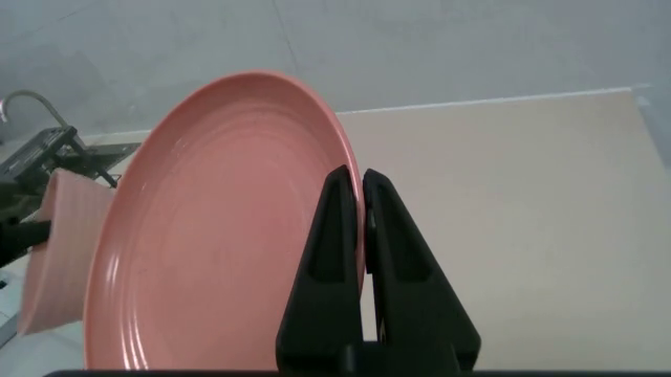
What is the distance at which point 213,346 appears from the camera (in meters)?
0.148

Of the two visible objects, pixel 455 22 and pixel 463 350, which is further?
pixel 455 22

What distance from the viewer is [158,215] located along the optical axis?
0.180 metres

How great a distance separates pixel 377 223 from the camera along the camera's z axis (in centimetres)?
9.4

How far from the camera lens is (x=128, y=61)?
97.0 cm

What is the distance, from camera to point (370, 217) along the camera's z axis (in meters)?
0.100

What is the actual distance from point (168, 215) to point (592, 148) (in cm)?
53.1

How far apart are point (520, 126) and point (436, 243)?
27.7 cm

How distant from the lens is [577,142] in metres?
0.482

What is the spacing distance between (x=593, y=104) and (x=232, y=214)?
608 millimetres

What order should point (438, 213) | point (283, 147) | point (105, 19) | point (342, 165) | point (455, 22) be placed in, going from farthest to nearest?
point (105, 19)
point (455, 22)
point (438, 213)
point (283, 147)
point (342, 165)

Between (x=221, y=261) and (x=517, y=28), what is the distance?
2.027 ft

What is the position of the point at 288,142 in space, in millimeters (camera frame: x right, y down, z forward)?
(-19, -21, 149)

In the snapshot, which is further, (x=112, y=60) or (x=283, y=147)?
(x=112, y=60)

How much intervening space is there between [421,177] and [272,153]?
0.409m

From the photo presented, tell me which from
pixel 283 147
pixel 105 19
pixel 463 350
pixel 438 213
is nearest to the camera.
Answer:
pixel 463 350

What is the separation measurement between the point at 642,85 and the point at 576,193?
291mm

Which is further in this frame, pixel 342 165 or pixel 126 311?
pixel 126 311

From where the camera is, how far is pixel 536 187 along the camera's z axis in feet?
1.446

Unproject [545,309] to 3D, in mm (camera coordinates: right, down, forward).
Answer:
(200, 111, 321)

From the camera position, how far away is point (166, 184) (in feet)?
0.596

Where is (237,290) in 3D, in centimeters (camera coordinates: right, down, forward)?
(-4.1, 4.3, 14.9)

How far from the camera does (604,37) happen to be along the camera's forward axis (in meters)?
0.523
